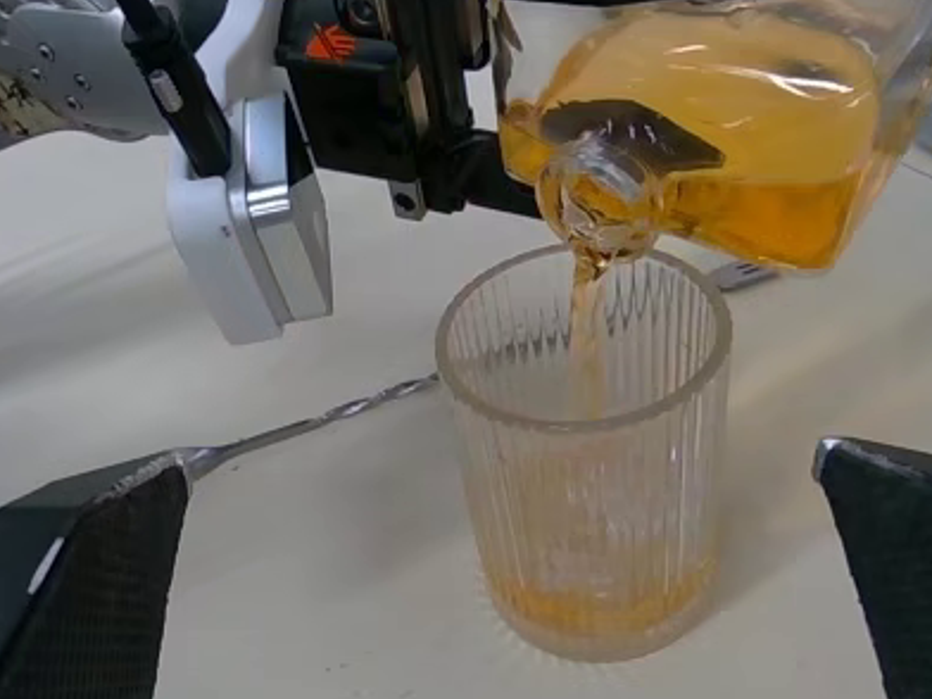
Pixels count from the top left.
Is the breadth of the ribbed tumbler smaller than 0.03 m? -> nope
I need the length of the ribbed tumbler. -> 0.105 m
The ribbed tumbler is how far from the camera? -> 0.198 m
